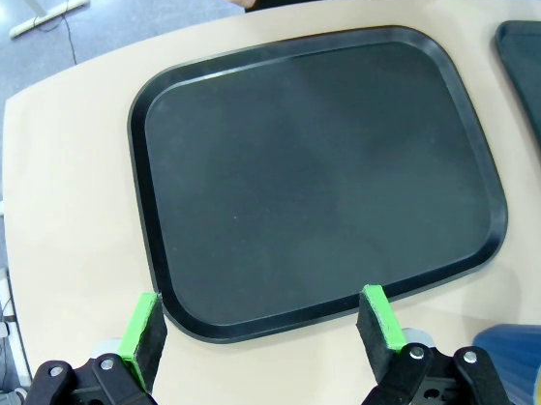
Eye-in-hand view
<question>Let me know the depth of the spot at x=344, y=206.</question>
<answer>31.1 centimetres</answer>
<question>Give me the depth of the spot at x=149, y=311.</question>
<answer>11.7 centimetres</answer>
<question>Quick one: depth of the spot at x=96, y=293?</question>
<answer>30.1 centimetres</answer>
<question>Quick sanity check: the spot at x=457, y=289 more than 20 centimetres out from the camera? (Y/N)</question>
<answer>Y</answer>
